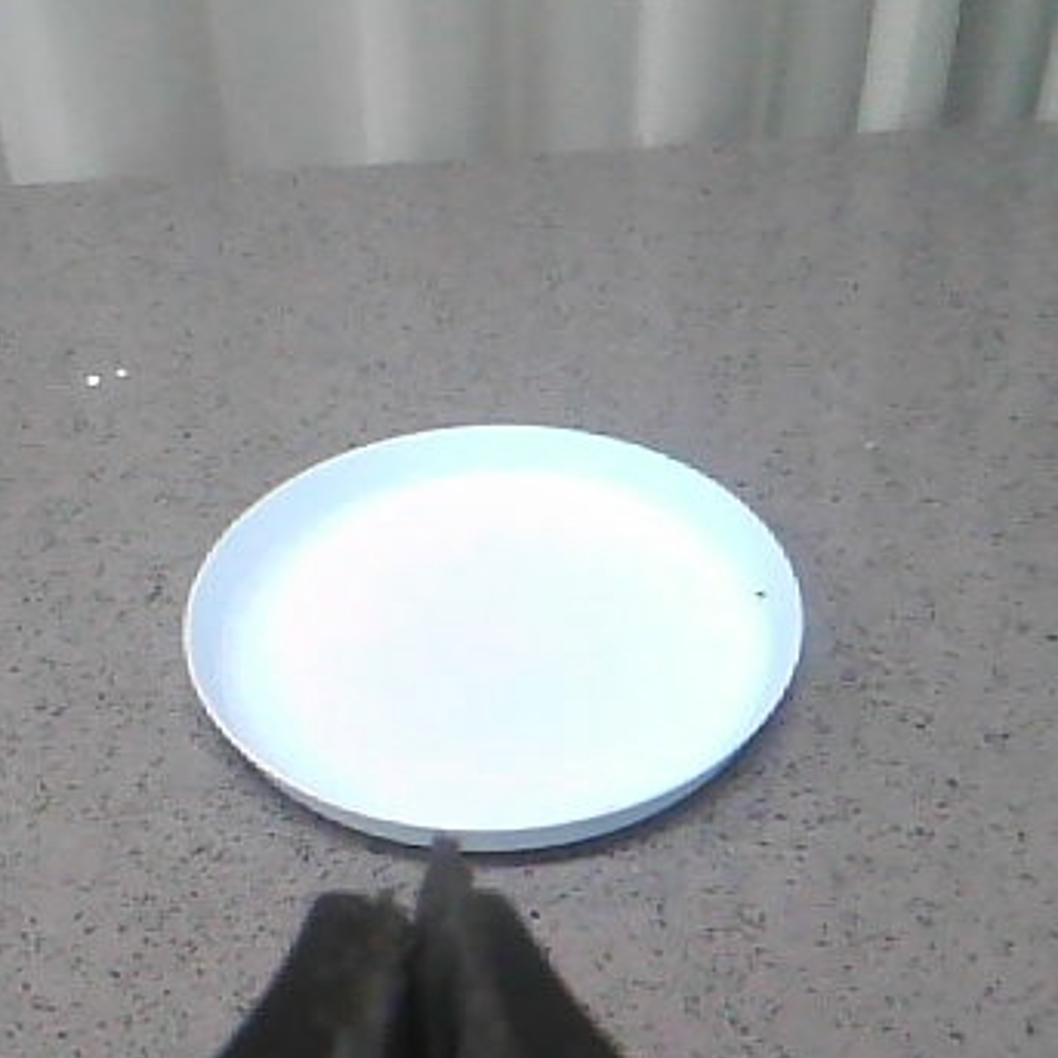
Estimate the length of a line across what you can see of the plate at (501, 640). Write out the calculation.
Actual span ≈ 18.0 cm
Edge pixels: (186, 638), (800, 638)
Apparent span = 800 - 186 = 614 px
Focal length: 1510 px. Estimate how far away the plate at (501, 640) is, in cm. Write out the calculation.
Depth = focal length · actual span / apparent span = 1510 · 18.0 / 614 = 44.3 cm
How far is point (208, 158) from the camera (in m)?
0.732
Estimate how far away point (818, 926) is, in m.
0.379
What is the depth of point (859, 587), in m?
0.474
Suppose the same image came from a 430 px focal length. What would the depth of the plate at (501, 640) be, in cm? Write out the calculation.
Depth = focal length · actual span / apparent span = 430 · 18.0 / 614 = 12.6 cm
